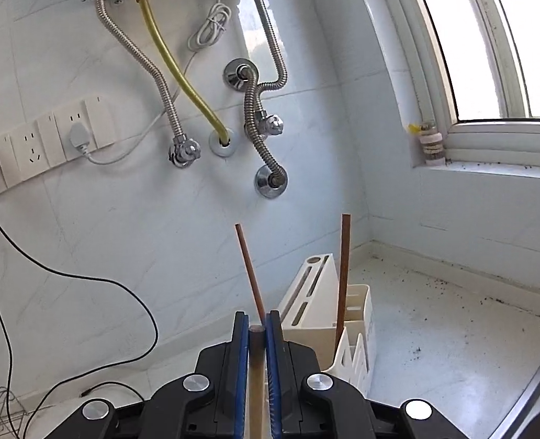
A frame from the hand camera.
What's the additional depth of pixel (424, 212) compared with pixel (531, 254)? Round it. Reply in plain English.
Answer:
20 centimetres.
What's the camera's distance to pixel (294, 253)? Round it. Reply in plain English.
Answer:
Close to 65 centimetres.
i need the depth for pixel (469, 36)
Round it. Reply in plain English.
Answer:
It's about 43 centimetres away.
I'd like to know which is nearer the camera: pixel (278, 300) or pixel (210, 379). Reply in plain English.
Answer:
Pixel (210, 379) is the nearer one.
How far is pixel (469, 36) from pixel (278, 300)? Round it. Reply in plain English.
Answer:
~64 centimetres
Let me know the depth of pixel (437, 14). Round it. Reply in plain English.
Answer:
46 centimetres, roughly.
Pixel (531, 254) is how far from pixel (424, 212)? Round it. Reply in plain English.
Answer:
It comes to 23 centimetres.
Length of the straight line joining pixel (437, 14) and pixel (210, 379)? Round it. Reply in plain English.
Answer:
My estimate is 67 centimetres.
